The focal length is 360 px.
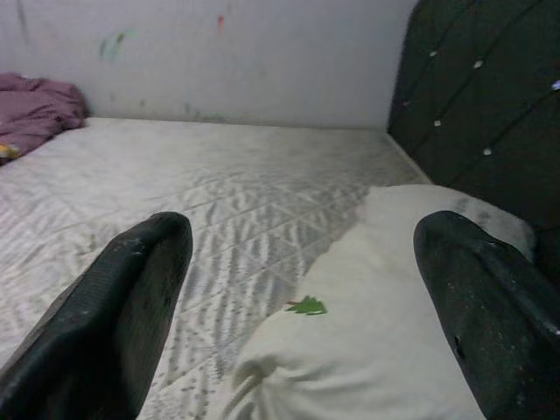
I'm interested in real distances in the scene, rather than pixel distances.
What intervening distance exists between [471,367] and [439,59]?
1.144 metres

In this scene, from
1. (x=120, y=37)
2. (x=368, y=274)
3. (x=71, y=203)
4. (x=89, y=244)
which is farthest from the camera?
(x=120, y=37)

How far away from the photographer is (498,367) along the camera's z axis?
2.65 inches

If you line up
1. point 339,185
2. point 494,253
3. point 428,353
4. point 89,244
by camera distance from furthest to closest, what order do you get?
point 339,185 > point 89,244 > point 428,353 > point 494,253

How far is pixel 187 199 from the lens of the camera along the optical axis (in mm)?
892

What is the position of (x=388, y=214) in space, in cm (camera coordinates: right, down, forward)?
(18.1, 0.9, 60.3)

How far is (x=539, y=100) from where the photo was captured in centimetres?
65.8

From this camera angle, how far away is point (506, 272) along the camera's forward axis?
66mm

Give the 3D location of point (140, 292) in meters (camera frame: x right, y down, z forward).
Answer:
(-0.027, 0.016, 0.068)

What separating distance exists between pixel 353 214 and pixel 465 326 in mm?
804

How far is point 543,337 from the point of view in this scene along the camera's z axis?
2.24 inches

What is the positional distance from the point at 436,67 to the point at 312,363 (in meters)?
0.981

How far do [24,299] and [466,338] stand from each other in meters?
0.697

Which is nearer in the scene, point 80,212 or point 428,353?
point 428,353

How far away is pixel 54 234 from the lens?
2.434 feet

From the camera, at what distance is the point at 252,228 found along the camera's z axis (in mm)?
793

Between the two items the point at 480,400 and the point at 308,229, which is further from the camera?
the point at 308,229

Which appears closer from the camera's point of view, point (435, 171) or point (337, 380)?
point (337, 380)

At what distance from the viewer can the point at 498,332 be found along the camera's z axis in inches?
2.61

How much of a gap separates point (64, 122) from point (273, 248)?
38.96 inches

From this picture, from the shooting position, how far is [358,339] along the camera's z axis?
1.264 ft

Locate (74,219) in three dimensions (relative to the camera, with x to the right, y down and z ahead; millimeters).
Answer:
(-464, 22, 793)
